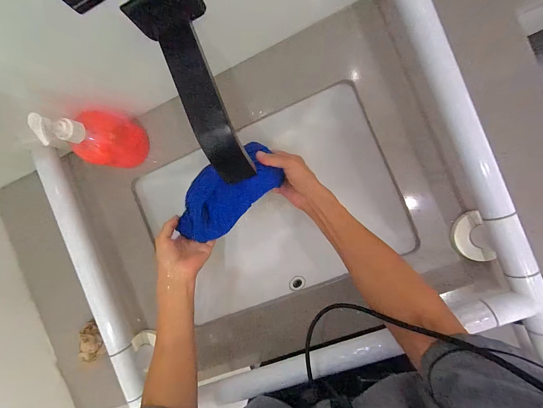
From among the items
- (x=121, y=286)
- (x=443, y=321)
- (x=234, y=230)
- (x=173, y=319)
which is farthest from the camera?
(x=234, y=230)

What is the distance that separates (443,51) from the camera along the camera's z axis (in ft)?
1.013

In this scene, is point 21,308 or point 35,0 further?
point 21,308

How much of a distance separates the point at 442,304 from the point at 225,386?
32.7 centimetres

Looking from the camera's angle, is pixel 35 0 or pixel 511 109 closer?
pixel 35 0

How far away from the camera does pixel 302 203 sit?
0.383m

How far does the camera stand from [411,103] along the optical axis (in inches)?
15.26

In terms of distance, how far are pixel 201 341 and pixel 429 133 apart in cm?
51.7

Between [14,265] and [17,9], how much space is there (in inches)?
17.12

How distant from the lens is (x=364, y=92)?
0.431m

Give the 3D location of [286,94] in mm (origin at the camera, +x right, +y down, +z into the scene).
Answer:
(28, -199, 454)

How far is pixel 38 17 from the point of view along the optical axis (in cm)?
35.7

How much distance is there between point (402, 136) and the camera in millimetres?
409

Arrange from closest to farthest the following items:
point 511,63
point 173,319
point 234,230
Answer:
point 173,319, point 511,63, point 234,230

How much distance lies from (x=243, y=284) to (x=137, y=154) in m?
0.323

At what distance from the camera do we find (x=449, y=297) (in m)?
0.370

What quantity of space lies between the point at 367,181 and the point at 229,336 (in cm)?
38.8

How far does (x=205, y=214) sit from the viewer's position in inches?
16.59

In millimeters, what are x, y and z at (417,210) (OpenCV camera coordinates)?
(243, 11, 415)

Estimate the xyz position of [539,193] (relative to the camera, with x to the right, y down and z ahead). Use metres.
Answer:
(0.433, -0.017, 0.402)

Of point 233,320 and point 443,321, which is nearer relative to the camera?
point 443,321

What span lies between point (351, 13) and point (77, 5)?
37.6 cm

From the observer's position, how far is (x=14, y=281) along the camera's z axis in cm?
46.6
